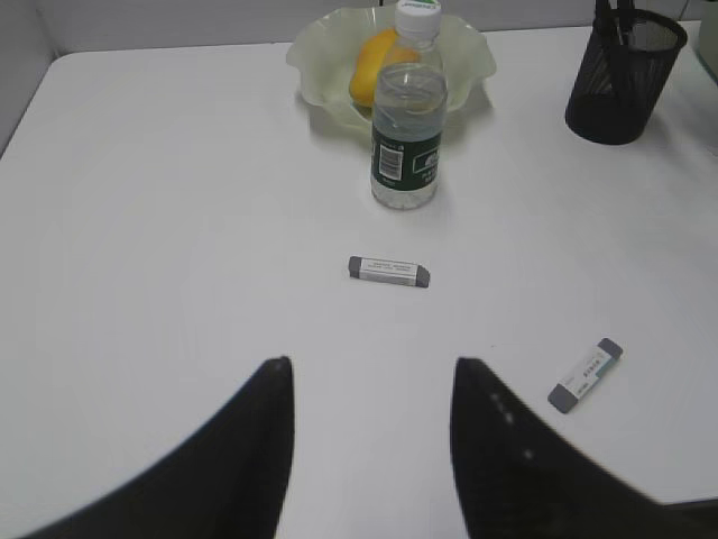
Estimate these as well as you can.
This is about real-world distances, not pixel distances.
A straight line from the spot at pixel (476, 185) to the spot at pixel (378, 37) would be 20.1cm long.
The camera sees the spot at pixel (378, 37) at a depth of 58.6cm.
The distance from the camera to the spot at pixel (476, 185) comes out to 51.1cm.
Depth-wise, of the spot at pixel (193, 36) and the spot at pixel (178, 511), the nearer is the spot at pixel (178, 511).
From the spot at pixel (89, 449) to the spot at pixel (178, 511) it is 33.6cm.
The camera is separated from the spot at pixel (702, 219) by 48.1cm.
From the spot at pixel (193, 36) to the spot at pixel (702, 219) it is 57.6cm.
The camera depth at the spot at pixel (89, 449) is 35.1cm.
